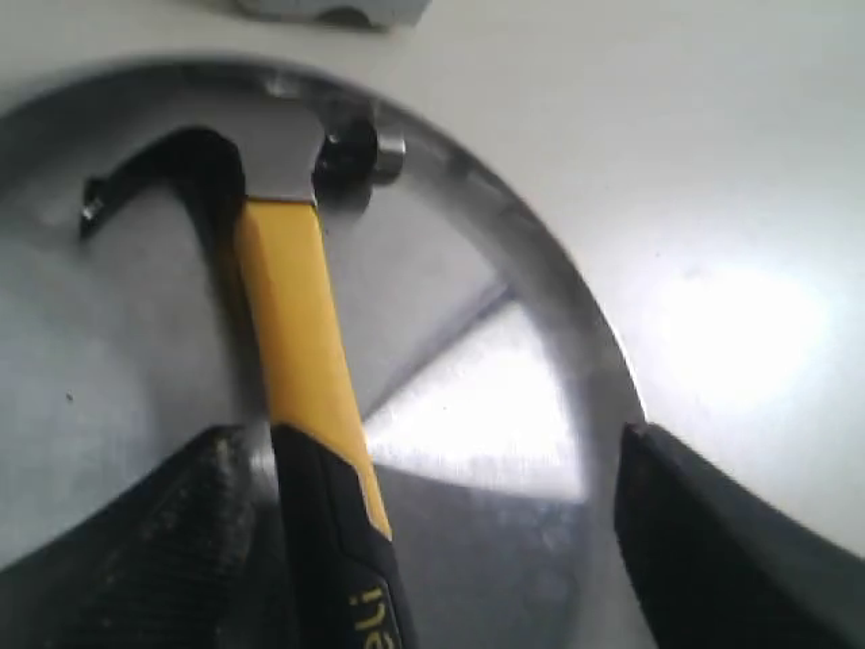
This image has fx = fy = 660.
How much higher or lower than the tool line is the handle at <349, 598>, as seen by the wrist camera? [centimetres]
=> down 5.6
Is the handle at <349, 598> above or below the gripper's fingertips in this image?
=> below
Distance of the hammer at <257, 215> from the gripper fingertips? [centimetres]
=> 11.5
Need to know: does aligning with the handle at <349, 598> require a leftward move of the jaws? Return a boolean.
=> true
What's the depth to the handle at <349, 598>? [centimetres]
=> 16.5
